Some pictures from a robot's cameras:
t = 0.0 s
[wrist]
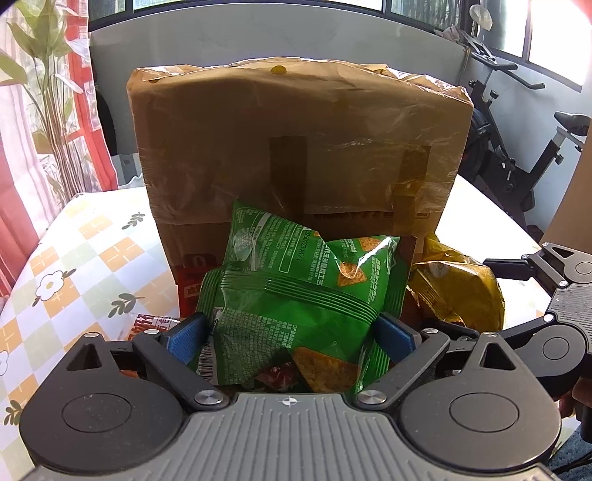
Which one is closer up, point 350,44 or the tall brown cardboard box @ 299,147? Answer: The tall brown cardboard box @ 299,147.
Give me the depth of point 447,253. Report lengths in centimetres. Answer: 24.4 centimeters.
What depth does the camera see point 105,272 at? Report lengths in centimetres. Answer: 30.4 centimeters.
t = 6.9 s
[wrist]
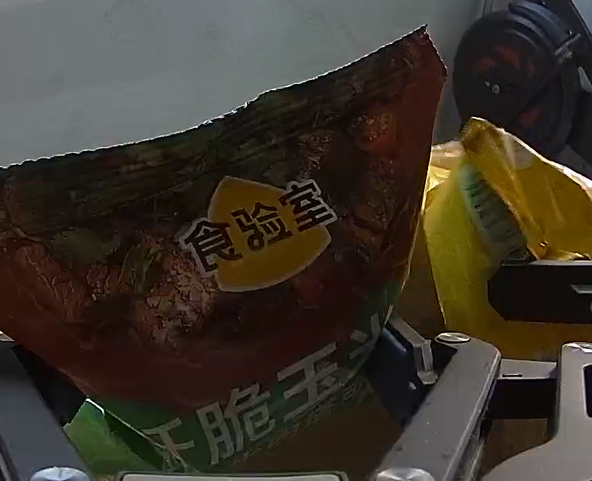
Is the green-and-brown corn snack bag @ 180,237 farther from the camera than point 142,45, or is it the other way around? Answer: Point 142,45.
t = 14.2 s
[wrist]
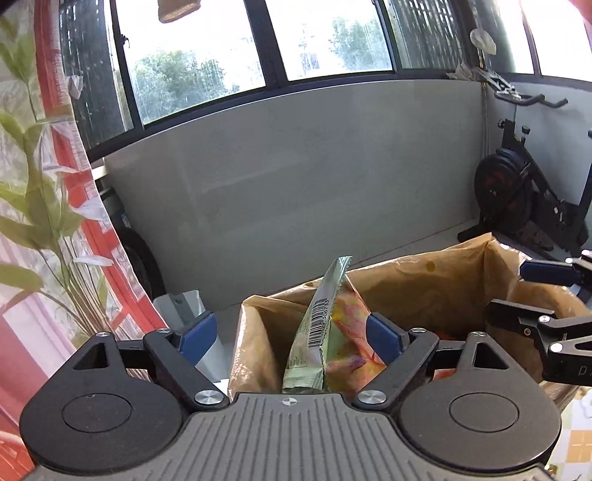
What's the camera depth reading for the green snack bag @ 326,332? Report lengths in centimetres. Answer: 15.6 centimeters.
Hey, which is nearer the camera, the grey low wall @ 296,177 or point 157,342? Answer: Point 157,342.
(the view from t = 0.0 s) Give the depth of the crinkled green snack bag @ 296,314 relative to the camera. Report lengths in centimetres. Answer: 12.0 centimeters.
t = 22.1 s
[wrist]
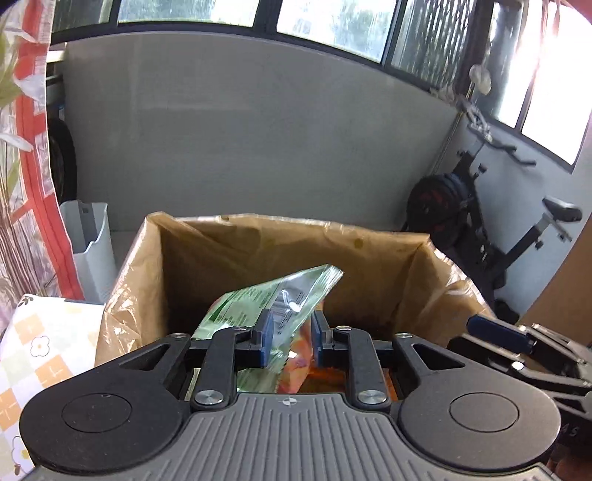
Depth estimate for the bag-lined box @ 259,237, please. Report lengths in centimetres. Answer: 24.9 centimeters.
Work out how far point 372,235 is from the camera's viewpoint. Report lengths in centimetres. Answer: 27.7 centimeters.
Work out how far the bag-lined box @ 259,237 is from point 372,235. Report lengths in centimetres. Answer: 11.7 centimeters.
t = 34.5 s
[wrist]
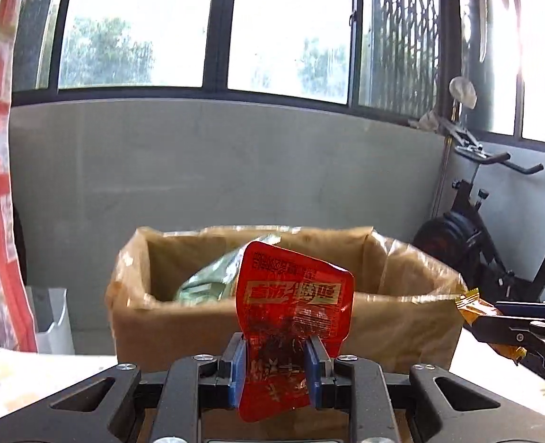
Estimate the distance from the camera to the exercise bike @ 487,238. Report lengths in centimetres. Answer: 142.4 centimeters.
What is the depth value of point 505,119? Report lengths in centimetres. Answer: 164.6 centimeters.
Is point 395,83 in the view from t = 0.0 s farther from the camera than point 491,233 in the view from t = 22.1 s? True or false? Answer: False.
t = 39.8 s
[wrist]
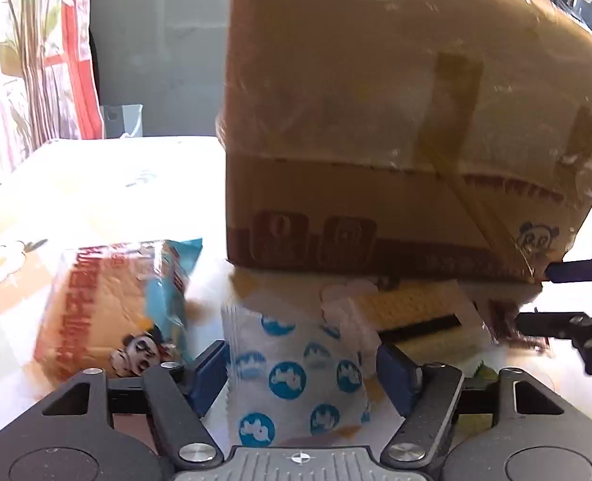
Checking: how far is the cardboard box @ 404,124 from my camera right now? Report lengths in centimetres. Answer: 17.9 centimeters.
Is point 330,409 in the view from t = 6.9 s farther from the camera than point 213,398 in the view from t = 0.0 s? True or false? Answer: True.
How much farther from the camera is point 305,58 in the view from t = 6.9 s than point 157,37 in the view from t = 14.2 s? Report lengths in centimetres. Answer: 60.2 centimeters.
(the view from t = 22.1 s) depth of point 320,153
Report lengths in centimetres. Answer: 139.9 centimeters.
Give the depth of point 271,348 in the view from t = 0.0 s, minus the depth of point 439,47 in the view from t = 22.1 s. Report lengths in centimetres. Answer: -118.8 centimeters.
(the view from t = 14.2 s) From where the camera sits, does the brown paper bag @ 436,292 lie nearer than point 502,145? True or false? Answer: True.
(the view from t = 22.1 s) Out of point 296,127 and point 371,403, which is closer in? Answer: Point 371,403.
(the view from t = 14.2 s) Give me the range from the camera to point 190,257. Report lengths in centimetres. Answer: 134.0 centimeters.
